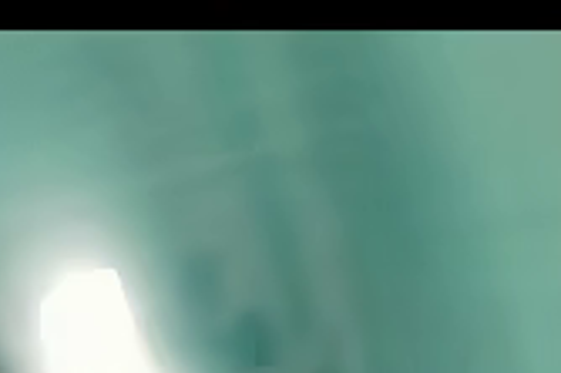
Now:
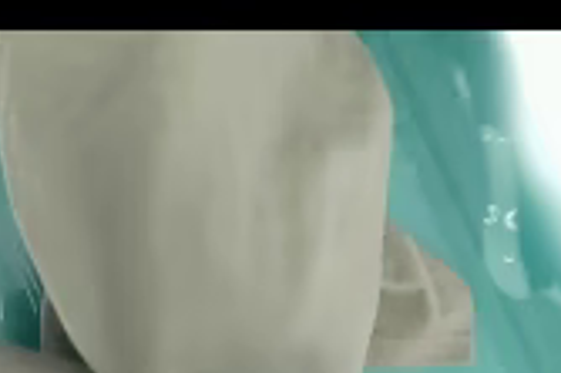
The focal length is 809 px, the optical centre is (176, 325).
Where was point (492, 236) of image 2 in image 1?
out of view
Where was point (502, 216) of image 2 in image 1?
out of view
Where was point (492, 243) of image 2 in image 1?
out of view
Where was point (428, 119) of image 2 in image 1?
out of view
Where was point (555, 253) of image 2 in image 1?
out of view
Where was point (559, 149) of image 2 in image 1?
out of view
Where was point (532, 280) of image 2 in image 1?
out of view
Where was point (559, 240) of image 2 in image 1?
out of view
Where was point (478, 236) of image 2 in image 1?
out of view
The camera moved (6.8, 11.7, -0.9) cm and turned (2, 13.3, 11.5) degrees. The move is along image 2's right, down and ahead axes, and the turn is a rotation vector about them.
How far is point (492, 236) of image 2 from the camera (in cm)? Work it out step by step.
In image 1: out of view, so can't triangulate
Depth by eye: about 50.8 cm
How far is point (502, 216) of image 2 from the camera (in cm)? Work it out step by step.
In image 1: out of view, so can't triangulate
Depth by eye: about 50.9 cm
